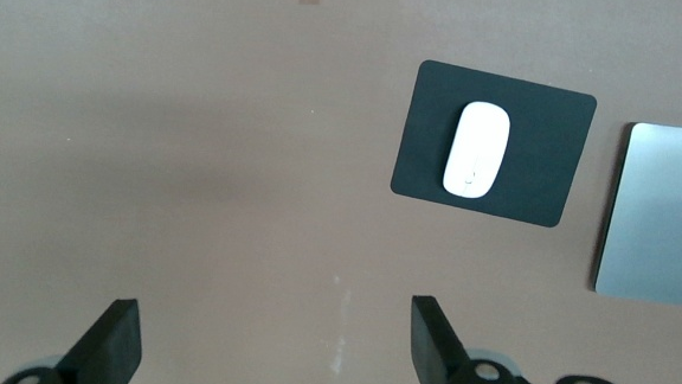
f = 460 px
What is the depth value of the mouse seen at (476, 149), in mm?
I'd say 516 millimetres.
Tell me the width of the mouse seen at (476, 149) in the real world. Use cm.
5.7 centimetres
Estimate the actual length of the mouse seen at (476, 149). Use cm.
I'd say 11.2 centimetres.
